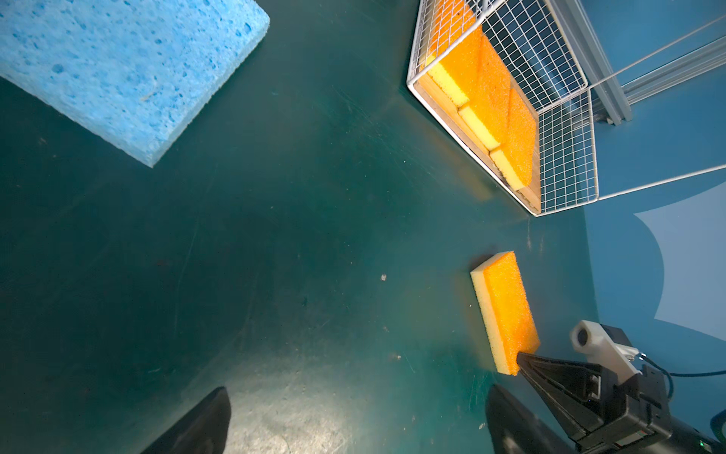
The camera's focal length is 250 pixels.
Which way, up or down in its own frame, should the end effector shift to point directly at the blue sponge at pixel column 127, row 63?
Up.
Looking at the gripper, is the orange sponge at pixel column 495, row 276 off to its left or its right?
Right.
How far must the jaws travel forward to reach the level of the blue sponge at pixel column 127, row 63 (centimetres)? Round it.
8 centimetres.
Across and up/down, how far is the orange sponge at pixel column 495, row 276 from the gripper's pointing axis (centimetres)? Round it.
Right: 15 centimetres, then down: 7 centimetres.
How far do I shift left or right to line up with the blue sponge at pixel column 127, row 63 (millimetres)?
Left: 110 millimetres.
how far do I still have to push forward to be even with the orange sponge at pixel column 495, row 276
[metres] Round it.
0.16 metres.
